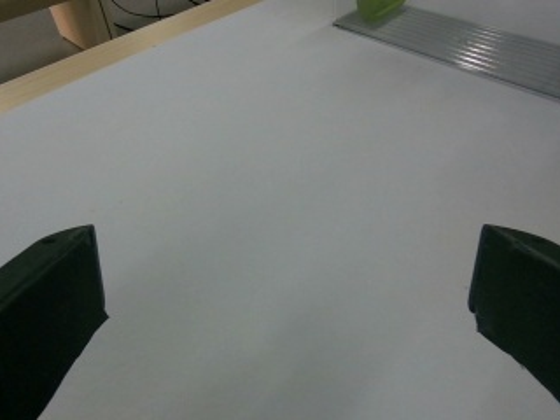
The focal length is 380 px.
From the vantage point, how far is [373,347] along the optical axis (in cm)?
18.6

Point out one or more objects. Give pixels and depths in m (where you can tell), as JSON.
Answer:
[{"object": "ribbed rack", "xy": [489, 55], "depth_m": 0.371}, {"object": "green case", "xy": [378, 6]}]

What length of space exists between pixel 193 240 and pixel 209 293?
0.123 ft

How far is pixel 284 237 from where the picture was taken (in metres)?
0.228

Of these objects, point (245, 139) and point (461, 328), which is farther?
point (245, 139)

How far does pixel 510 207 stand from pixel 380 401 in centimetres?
15.4

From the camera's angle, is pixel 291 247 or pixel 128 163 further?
pixel 128 163

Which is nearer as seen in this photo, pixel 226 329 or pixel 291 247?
pixel 226 329

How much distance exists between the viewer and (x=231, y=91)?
1.086 feet

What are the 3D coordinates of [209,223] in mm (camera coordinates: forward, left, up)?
(234, 44, -8)

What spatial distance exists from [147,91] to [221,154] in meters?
0.112

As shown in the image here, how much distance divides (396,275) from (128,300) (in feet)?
0.479

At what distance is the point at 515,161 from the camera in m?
0.276

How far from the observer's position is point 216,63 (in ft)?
1.188

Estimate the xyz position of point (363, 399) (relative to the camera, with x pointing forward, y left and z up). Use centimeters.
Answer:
(17.0, -3.7, -8.4)

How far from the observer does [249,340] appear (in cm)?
18.6

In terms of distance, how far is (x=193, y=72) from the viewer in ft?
1.151

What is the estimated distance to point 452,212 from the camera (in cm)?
24.5
